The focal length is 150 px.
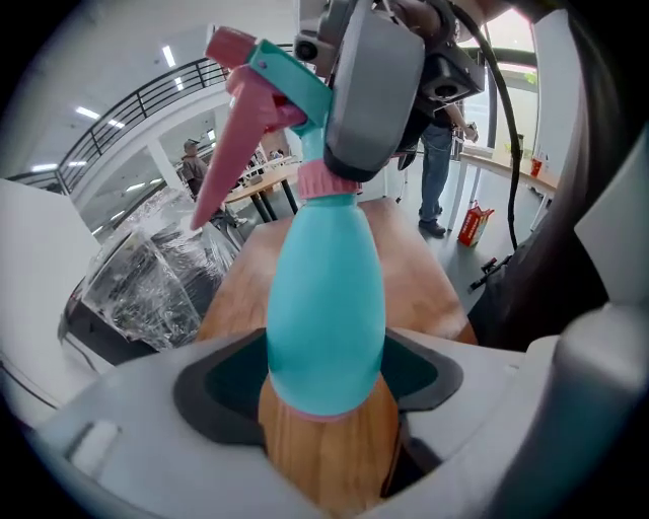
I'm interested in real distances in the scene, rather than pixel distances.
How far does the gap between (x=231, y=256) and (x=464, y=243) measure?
184.6 cm

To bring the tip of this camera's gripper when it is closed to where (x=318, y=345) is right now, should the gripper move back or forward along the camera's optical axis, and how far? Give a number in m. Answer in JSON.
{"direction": "back", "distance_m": 0.050}

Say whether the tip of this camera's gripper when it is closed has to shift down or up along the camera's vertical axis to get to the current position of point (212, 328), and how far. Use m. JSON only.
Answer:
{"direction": "down", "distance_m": 0.126}

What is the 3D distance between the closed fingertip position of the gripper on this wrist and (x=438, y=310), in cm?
23.1

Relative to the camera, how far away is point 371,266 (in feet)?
0.211

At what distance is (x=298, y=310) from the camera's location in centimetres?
6.1

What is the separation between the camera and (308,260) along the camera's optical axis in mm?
60

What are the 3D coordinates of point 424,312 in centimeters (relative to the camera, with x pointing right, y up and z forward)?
(17.6, -10.1, 23.2)

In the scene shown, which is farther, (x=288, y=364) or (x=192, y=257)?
(x=192, y=257)

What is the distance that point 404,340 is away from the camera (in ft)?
0.201

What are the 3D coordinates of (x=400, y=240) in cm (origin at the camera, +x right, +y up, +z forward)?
(19.4, 3.7, 36.9)

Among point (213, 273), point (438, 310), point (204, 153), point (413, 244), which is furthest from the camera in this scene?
point (204, 153)

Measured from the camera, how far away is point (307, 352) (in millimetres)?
61

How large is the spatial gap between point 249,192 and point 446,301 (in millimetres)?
1499

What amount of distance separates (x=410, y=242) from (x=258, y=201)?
5.141 ft

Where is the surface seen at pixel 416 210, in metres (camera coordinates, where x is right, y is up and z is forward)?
(1.147, 0.561, 1.704)

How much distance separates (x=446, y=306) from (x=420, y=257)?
124 millimetres

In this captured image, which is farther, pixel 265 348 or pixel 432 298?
pixel 432 298

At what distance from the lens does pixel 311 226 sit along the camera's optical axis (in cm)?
6.1

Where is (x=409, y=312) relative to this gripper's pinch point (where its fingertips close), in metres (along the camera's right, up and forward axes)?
(0.142, -0.048, 0.131)

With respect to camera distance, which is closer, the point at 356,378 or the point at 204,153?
the point at 356,378

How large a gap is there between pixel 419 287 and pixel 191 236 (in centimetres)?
70.5

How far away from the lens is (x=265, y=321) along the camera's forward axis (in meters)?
0.294

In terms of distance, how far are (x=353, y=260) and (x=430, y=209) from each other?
1.640 metres

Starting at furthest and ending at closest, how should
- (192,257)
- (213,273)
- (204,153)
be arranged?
1. (204,153)
2. (213,273)
3. (192,257)

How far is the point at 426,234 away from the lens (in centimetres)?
136.2

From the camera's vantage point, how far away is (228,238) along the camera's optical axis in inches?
47.33
